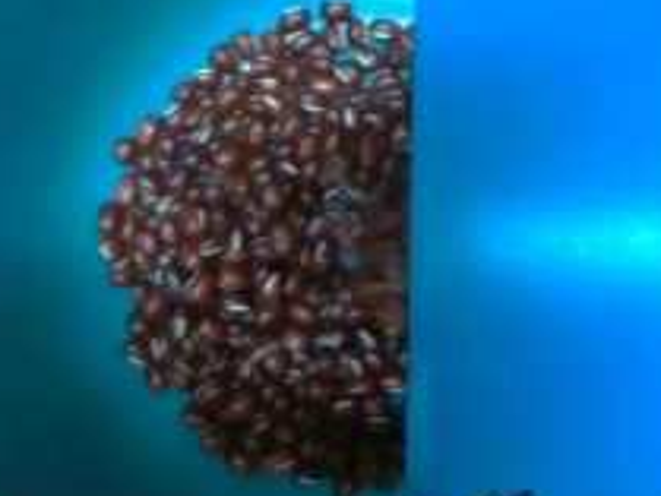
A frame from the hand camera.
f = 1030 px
the spot at pixel (586, 279) range from camera ... 97 mm
the spot at pixel (191, 396) observed depth ... 240 mm
distance camera to the spot at pixel (583, 172) ... 97 mm
camera-to-spot at pixel (659, 235) distance ... 97 mm
